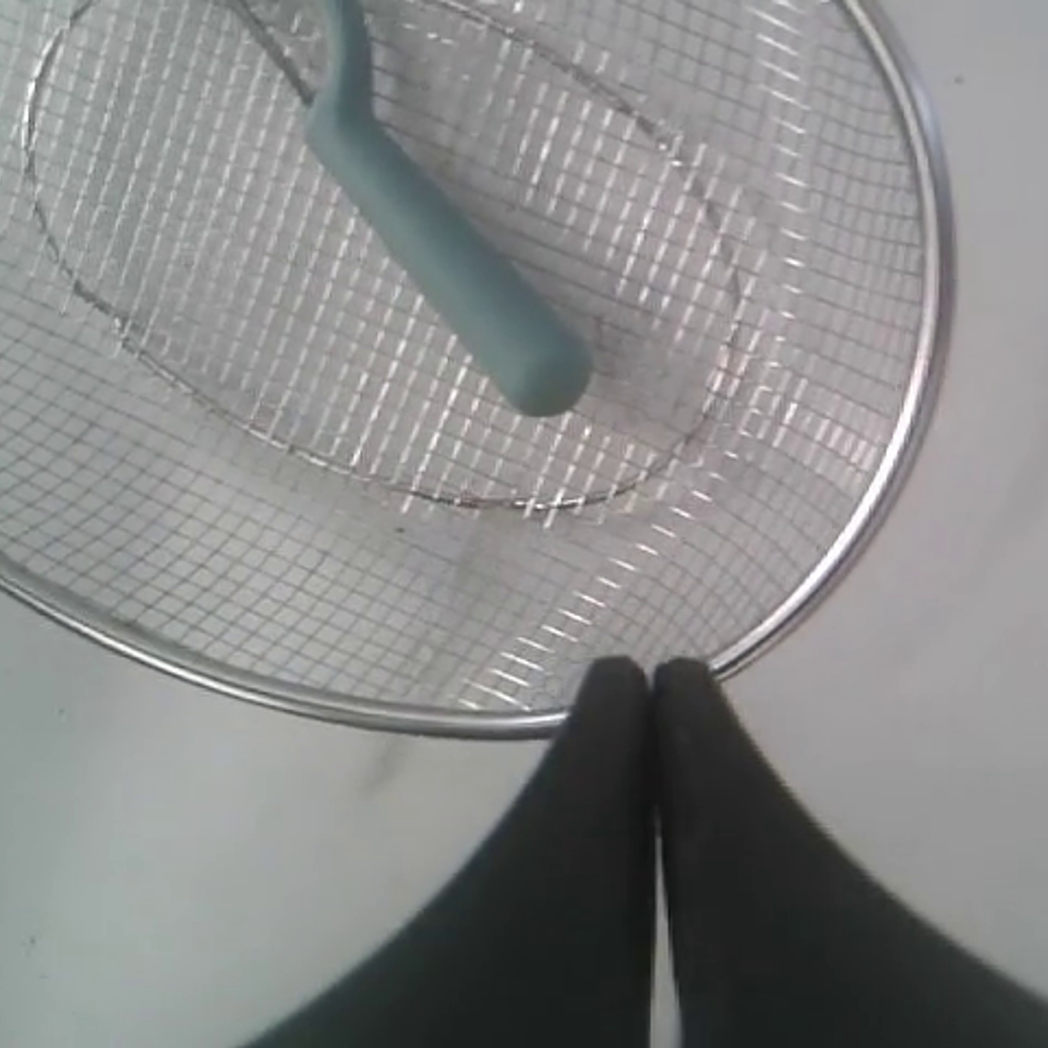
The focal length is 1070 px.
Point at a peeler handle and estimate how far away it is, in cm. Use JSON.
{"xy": [533, 359], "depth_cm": 26.5}
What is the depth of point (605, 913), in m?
0.077
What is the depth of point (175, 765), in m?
0.326
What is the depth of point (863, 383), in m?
0.279
